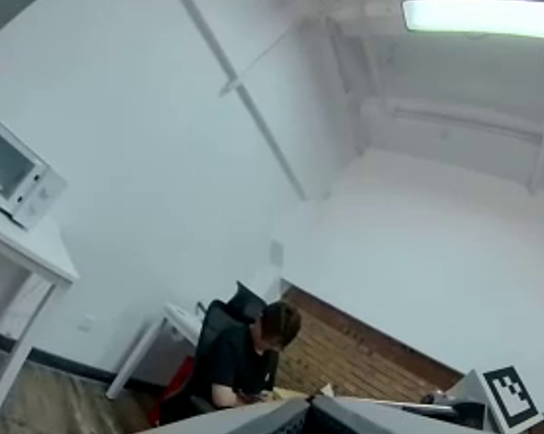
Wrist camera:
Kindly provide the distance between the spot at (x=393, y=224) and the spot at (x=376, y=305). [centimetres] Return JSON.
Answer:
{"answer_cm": 73}
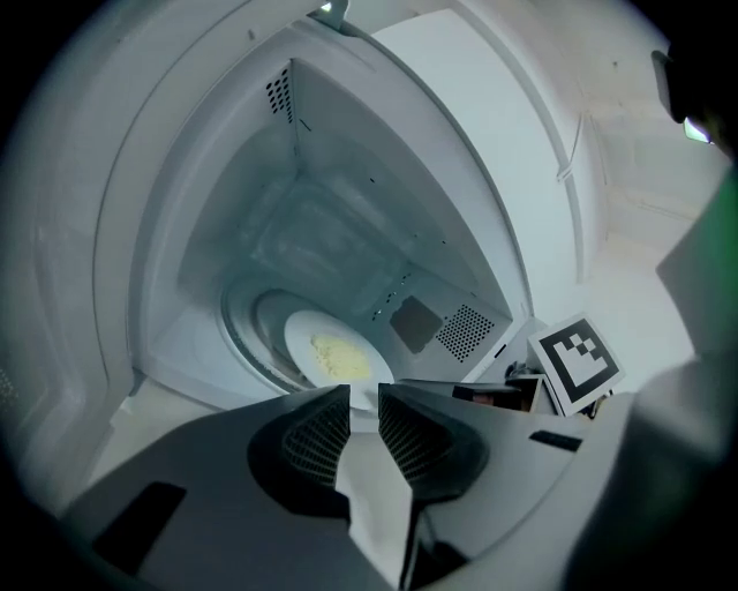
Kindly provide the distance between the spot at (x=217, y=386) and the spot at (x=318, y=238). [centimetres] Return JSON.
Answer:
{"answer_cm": 29}
